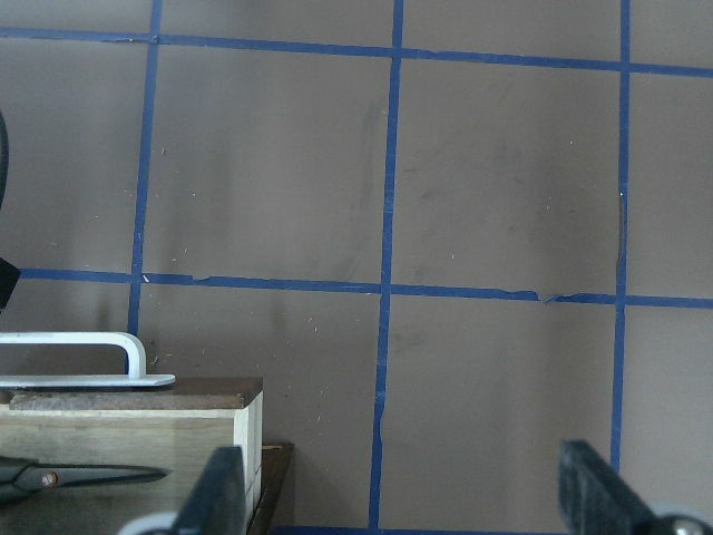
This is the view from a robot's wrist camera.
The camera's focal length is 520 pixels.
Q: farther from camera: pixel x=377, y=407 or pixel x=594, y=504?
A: pixel x=377, y=407
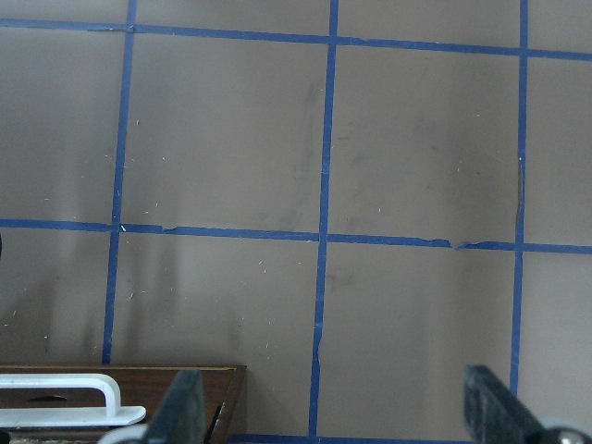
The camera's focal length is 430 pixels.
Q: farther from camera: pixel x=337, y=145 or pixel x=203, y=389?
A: pixel x=337, y=145
